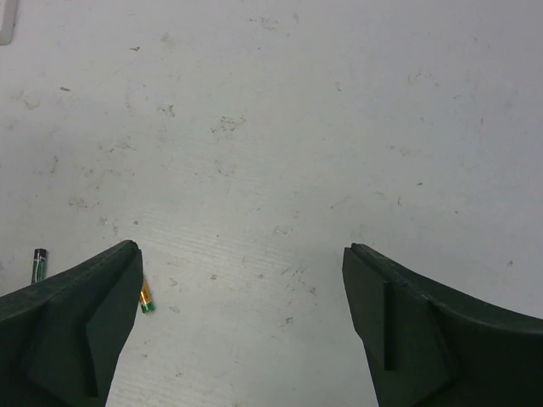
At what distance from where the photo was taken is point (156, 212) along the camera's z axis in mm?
355

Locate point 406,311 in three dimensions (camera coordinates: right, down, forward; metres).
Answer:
(0.034, 0.027, 0.094)

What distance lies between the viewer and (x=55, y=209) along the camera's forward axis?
1.163ft

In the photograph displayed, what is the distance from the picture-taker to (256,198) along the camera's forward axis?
36.3cm

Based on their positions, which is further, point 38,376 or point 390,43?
point 390,43

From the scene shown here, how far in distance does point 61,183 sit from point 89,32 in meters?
0.195

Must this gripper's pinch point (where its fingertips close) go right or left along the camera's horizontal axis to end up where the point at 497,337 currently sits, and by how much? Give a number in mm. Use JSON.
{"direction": "right", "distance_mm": 49}

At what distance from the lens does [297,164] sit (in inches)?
14.77

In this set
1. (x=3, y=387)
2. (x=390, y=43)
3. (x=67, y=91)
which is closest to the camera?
(x=3, y=387)

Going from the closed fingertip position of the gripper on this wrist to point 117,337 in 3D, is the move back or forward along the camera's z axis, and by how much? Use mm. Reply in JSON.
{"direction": "back", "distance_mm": 30}

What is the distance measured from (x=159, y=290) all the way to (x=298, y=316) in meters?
0.127

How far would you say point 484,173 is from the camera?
37.6 centimetres

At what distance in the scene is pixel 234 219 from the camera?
0.355 meters

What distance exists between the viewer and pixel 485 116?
39.8cm

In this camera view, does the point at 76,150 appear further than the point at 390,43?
No

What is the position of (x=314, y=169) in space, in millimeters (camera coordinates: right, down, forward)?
(42, -34, 374)

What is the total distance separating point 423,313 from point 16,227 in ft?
1.274

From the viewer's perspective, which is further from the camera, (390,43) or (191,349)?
(390,43)

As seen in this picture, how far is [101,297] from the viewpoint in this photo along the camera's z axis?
0.345ft

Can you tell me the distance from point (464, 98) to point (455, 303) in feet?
1.255

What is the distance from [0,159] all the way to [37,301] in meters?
0.378

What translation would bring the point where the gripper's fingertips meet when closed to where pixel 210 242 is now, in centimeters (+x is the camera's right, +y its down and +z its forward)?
(-4.6, 1.9, 19.9)

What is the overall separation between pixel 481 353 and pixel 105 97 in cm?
42.3

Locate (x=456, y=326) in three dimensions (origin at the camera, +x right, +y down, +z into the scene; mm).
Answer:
(35, 24, 72)

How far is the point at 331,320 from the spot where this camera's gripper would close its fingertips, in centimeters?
20.8

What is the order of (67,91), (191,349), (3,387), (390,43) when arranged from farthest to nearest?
(390,43)
(67,91)
(191,349)
(3,387)

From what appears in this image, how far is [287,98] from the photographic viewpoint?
0.400m
